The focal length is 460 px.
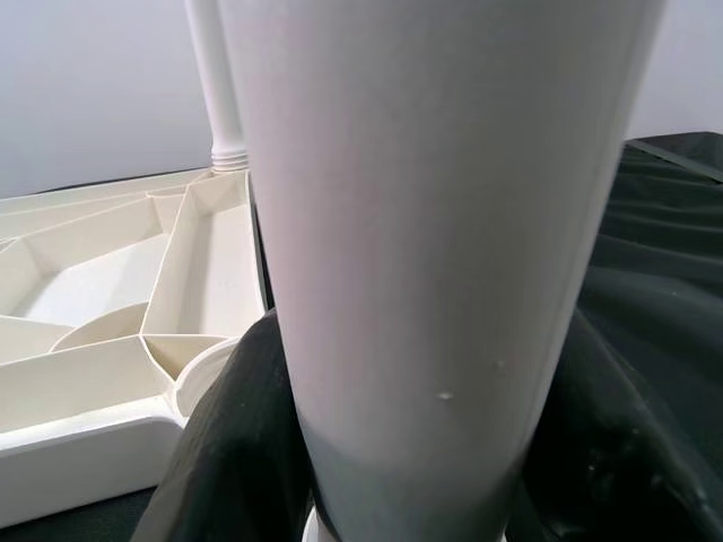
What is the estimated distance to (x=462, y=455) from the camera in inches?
2.17

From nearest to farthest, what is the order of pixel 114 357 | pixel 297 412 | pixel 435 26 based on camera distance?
pixel 435 26
pixel 297 412
pixel 114 357

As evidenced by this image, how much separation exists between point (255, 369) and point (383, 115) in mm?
37

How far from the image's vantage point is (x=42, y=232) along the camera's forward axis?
1.043 feet

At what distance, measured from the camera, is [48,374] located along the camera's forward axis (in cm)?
16.5

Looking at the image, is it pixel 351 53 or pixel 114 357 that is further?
pixel 114 357

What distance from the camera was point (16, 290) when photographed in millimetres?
279

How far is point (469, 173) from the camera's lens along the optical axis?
1.85 inches

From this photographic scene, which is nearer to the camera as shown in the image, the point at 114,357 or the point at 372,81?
the point at 372,81

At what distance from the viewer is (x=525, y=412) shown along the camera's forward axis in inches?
2.22

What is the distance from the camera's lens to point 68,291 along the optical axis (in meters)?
0.279

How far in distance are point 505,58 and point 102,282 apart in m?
0.304

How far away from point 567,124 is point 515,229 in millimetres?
12

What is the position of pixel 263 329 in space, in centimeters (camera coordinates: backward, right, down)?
(-6.9, -1.5, 1.0)

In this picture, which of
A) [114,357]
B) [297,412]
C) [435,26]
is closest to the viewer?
[435,26]

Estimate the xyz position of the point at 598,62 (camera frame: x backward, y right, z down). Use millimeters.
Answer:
(-44, 23, -20)

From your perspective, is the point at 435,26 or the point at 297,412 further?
the point at 297,412

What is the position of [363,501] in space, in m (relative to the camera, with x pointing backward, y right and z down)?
(-0.061, 0.000, 0.032)

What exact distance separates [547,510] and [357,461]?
0.027 meters

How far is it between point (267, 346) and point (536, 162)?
43 millimetres

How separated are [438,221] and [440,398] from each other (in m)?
0.020

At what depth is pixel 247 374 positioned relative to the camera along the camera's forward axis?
61mm

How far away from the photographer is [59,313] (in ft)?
0.834
